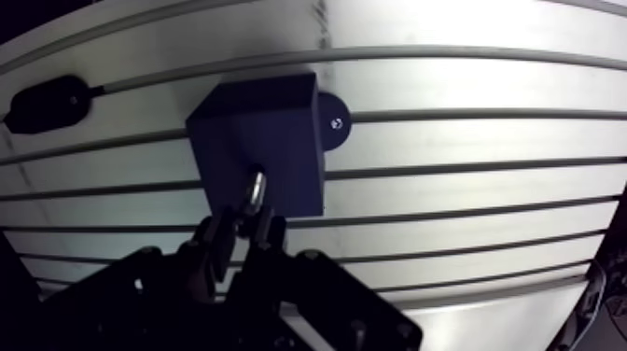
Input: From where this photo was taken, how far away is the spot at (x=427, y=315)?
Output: 38.6 cm
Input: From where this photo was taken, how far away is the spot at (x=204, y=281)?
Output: 12.7 cm
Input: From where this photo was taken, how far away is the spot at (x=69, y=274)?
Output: 40.0 cm
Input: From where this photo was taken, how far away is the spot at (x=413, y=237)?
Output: 33.0 cm
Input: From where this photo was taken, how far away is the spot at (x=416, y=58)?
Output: 23.8 cm
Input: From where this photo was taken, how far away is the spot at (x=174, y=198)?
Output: 31.6 cm
